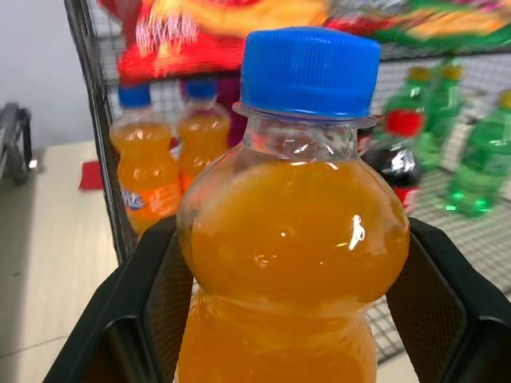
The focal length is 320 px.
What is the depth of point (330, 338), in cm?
7.7
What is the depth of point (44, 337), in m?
0.271
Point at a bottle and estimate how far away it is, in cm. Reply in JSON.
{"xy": [295, 238], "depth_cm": 6.6}
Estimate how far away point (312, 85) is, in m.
0.062
